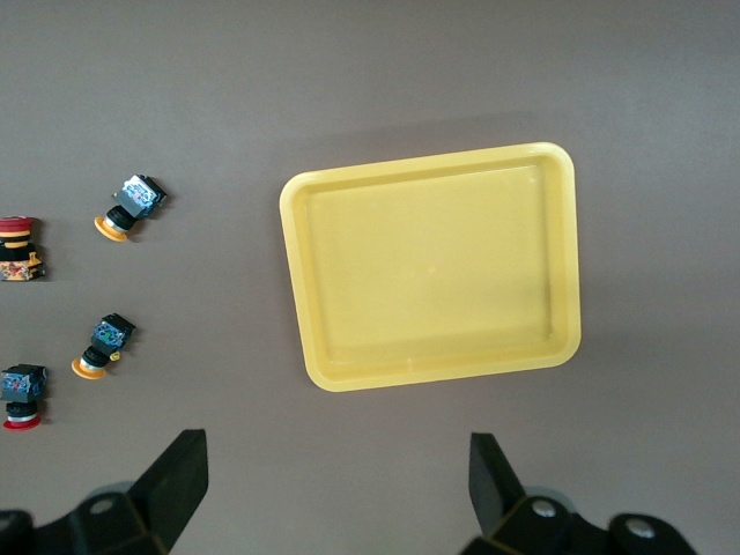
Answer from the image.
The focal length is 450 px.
- the yellow tray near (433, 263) sideways correction: right by 87 millimeters
- the yellow tray depth along approach from the jaw tips: 386 millimeters
- wrist frame vert delta from the gripper axis to the yellow tray: up by 35 millimeters
